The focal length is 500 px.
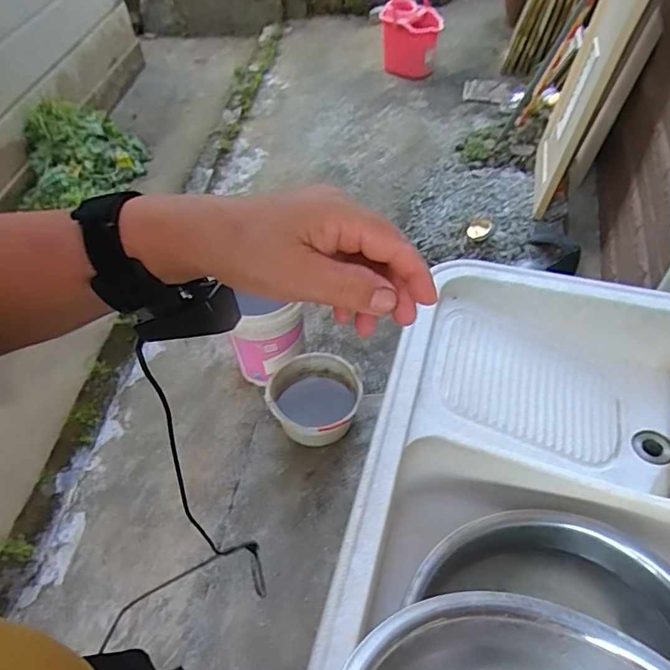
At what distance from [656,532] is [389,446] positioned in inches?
17.06

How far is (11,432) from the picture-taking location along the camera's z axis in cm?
183.2

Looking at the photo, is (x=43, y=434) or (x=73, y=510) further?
(x=43, y=434)

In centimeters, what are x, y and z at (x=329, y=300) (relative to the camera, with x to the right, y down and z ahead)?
(-0.3, -1.4, 27.3)

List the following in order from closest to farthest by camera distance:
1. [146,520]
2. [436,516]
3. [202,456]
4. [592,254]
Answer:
1. [436,516]
2. [146,520]
3. [202,456]
4. [592,254]

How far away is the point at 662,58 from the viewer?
6.982ft

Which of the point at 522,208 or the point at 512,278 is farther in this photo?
the point at 522,208

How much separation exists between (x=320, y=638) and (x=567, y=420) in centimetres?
54.7

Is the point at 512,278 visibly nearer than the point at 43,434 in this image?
Yes

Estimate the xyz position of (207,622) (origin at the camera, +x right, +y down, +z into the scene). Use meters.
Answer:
(-0.332, 0.751, 1.159)

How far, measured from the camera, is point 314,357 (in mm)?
1640

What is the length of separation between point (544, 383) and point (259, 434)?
3.328 ft

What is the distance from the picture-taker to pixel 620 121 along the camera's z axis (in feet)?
7.711

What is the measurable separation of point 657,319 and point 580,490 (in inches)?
14.22

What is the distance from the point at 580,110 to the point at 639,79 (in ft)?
1.006

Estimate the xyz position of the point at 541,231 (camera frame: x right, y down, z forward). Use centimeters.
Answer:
(92.1, -41.9, 236.6)

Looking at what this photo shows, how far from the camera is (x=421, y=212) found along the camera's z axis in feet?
8.558

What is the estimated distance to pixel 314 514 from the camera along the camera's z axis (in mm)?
1363

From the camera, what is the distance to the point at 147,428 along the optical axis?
174.3 centimetres

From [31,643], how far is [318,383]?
144.0cm

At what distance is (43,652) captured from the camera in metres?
0.222

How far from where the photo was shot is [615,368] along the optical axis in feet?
2.946

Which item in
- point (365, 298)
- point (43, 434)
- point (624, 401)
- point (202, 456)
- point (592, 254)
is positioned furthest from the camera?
point (592, 254)
